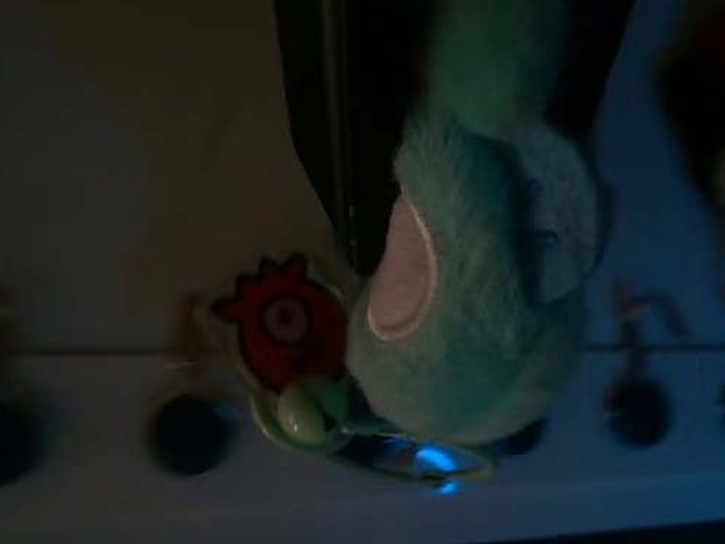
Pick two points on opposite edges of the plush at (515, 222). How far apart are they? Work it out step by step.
True span ~ 2.3 cm
Edges: (401, 191), (600, 246)
Apparent span = sqrt((600 - 401)**2 + (246 - 191)**2) = 206 px
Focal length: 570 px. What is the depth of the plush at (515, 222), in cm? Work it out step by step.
Distance from the camera = focal length * true span / apparent span = 570 * 2.3 / 206 = 6.4 cm
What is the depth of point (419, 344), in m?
0.068
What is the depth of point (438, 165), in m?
0.062
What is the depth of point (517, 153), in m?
0.062
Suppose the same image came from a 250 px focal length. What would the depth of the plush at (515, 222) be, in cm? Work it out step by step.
Distance from the camera = focal length * true span / apparent span = 250 * 2.3 / 206 = 2.8 cm
